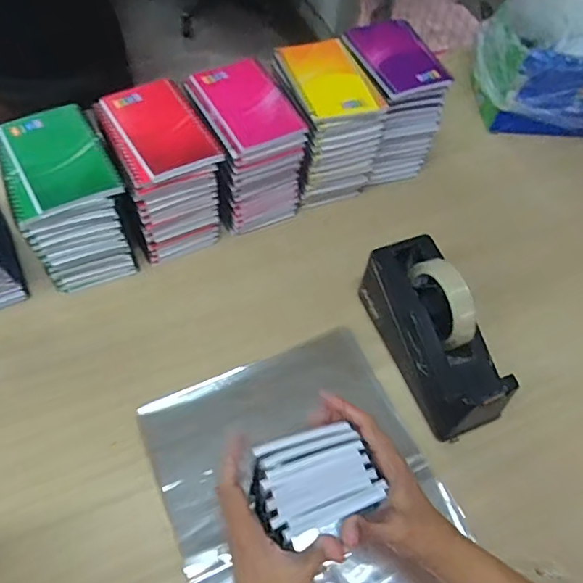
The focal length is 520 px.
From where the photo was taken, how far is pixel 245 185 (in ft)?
2.034

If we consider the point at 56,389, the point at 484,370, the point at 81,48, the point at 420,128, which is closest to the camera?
the point at 484,370

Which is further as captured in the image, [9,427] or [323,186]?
[323,186]

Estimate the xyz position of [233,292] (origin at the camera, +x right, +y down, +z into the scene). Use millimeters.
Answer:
(-76, 1, 676)

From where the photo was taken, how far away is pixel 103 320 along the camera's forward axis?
643 millimetres

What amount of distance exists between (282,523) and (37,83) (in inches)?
88.52

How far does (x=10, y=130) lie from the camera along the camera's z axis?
0.538 m

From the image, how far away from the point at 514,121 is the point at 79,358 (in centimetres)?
72.5

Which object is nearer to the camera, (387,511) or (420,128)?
(387,511)

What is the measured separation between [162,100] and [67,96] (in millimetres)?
1872

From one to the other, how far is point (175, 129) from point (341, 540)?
1.404ft

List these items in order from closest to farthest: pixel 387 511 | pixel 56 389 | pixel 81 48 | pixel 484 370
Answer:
pixel 387 511 < pixel 484 370 < pixel 56 389 < pixel 81 48

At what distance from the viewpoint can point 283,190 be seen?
668 millimetres

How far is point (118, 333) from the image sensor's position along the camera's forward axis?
0.640 metres

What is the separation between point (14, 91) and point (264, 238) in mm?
1943

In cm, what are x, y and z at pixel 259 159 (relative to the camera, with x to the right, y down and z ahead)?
(-3.6, -14.8, 58.1)

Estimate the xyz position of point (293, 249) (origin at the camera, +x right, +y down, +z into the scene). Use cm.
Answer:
(0.2, -5.6, 68.5)

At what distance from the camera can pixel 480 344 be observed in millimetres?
533

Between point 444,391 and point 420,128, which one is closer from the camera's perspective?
point 444,391

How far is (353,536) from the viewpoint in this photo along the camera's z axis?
1.214 ft

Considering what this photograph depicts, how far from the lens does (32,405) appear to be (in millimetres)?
592

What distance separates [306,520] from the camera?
0.381m

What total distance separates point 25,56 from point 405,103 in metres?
1.947
